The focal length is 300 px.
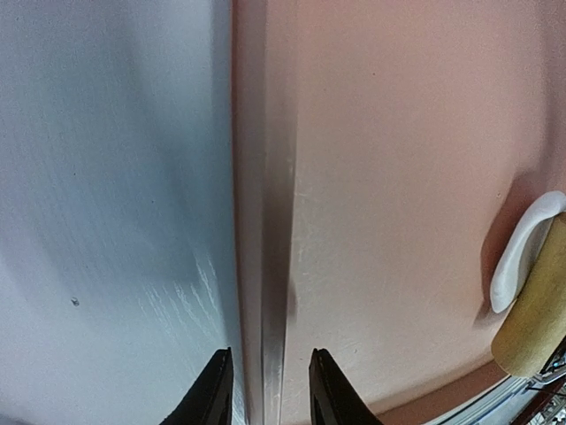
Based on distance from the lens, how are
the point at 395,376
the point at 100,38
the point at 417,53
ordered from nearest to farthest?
the point at 100,38 → the point at 417,53 → the point at 395,376

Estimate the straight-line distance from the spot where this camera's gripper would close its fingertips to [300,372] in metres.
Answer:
0.06

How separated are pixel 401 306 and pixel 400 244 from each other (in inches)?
1.54

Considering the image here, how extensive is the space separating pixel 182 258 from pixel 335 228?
0.06m

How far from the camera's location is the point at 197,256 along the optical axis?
10.8 centimetres

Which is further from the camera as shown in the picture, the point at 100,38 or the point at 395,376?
the point at 395,376

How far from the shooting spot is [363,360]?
0.15m

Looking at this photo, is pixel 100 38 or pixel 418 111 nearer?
pixel 100 38

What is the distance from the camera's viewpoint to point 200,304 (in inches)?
4.59

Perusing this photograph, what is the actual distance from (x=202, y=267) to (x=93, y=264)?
0.04m

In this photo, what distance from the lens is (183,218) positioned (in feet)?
0.33

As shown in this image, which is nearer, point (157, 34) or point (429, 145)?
point (157, 34)

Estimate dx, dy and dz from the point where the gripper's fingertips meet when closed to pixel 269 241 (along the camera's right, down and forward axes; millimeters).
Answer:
(-3, -40, 12)

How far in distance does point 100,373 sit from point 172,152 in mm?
119

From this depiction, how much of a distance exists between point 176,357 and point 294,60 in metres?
0.13

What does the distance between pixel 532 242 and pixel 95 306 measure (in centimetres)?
21.9

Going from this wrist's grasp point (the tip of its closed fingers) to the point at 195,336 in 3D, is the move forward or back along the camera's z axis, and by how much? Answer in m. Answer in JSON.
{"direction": "forward", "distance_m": 0.029}

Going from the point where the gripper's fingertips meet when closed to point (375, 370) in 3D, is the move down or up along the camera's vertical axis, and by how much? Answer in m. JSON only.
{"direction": "down", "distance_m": 0.045}

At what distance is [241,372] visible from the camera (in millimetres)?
136

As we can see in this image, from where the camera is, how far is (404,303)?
136 mm

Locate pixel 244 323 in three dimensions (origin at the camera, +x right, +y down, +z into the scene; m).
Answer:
(-0.013, 0.050, 0.122)

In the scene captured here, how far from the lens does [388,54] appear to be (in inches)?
3.60

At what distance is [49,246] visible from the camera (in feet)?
0.30

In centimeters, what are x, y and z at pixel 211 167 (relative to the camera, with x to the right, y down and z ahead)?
(-2.1, -1.3, 9.7)

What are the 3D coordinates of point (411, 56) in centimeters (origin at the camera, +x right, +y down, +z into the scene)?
(5.0, -5.5, 9.3)

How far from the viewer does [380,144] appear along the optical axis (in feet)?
0.34

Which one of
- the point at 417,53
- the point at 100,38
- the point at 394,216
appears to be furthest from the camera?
the point at 394,216
